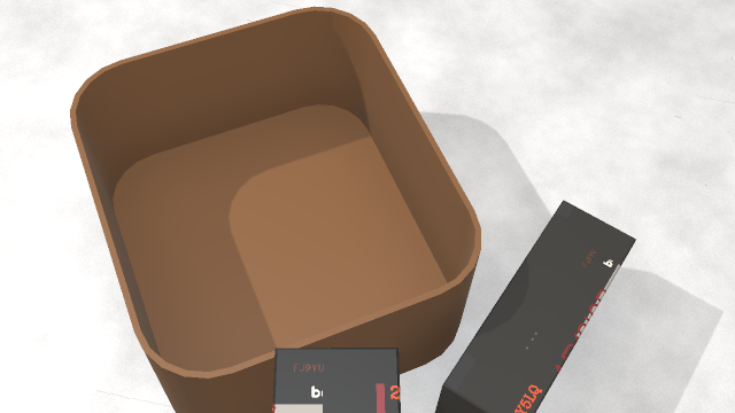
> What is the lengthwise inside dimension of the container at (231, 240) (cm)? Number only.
17.2
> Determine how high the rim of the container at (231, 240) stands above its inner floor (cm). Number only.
7.9
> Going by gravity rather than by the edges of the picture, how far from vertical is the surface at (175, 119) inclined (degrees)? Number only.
0
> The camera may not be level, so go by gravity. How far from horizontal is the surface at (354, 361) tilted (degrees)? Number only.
0
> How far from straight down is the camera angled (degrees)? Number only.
31
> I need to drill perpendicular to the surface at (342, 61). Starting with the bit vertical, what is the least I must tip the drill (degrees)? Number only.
90
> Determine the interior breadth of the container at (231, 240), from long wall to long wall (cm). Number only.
15.1
